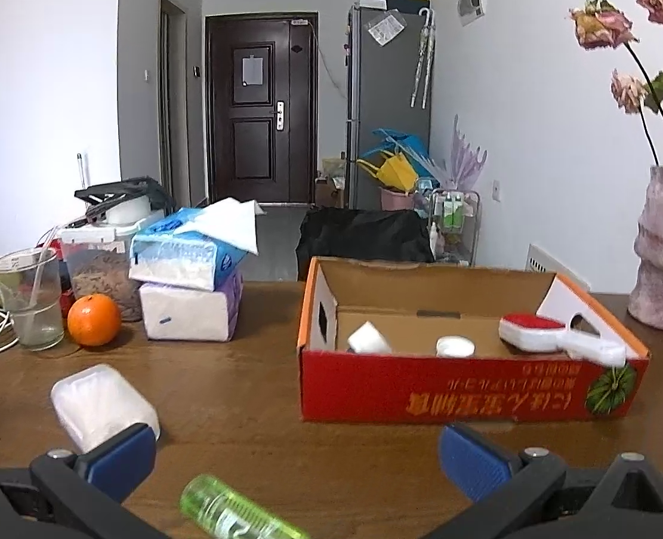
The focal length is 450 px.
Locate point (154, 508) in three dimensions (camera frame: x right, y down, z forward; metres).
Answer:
(-0.120, 0.161, 0.255)

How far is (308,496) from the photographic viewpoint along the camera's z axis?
0.28m

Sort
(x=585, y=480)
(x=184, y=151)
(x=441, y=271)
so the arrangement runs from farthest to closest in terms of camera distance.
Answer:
(x=184, y=151) > (x=441, y=271) > (x=585, y=480)

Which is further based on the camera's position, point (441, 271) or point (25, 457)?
point (441, 271)

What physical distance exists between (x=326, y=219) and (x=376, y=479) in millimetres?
1382

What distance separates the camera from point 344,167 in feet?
14.53

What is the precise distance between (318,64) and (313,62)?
60 mm

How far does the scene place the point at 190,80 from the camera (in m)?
3.88

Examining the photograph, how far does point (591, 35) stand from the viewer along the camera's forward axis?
14.47 inches

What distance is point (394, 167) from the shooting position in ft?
8.80

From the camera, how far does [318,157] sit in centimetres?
473.3

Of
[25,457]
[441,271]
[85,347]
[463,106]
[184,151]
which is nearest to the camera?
[25,457]

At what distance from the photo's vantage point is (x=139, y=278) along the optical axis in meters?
0.46

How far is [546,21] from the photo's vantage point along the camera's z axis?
4.318ft

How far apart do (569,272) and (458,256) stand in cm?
87.0

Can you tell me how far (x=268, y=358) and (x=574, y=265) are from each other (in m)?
1.18

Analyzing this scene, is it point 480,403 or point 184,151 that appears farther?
point 184,151

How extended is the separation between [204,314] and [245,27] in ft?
15.18

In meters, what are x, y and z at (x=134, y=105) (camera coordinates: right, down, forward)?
(-1.295, -1.140, 2.665)

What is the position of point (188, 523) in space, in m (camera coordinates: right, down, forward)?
(-0.093, 0.166, 0.248)

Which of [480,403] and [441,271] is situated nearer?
[480,403]

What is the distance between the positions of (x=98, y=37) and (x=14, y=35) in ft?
2.23

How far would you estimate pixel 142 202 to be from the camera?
1.682ft
